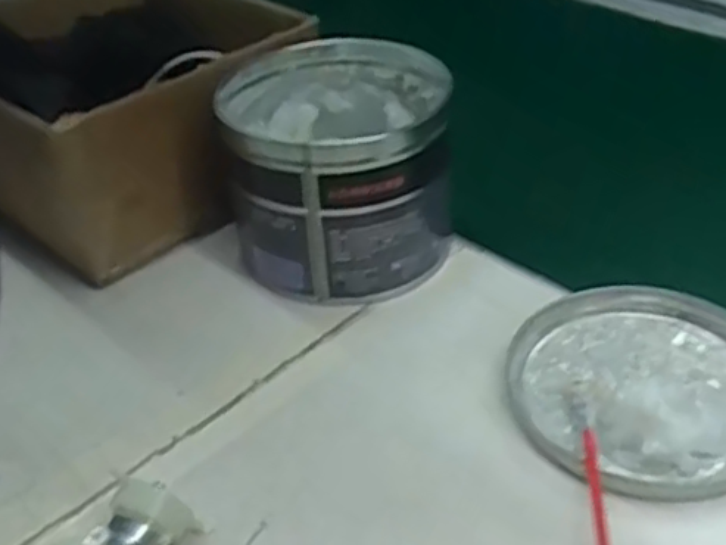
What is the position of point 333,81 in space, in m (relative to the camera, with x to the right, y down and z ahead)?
(-0.018, -0.119, 0.529)

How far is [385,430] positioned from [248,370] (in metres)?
0.078

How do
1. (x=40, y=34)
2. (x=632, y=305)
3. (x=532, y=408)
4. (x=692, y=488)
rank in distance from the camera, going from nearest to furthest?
1. (x=692, y=488)
2. (x=532, y=408)
3. (x=632, y=305)
4. (x=40, y=34)

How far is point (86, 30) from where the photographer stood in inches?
25.00

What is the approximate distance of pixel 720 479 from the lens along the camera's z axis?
1.188 feet

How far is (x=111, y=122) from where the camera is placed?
452mm

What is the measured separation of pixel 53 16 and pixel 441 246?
0.330 meters

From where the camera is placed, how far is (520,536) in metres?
0.352

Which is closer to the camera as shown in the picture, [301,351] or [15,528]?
[15,528]

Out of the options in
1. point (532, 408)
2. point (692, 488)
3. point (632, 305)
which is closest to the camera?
point (692, 488)

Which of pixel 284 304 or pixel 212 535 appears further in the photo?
pixel 284 304

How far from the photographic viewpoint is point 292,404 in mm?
415

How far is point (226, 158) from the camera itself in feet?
1.601

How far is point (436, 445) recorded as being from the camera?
0.396m

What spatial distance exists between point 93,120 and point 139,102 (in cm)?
2.6

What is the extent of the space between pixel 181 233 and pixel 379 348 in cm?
14.7

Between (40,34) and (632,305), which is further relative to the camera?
(40,34)

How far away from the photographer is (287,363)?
435mm

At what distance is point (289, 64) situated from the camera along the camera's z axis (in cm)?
49.6

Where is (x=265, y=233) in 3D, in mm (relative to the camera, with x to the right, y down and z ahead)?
(-54, -22, 472)

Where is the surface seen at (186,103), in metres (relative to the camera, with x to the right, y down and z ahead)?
(-0.096, -0.092, 0.467)

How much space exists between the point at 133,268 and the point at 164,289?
0.073 feet

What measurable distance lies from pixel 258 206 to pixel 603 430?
21.4cm
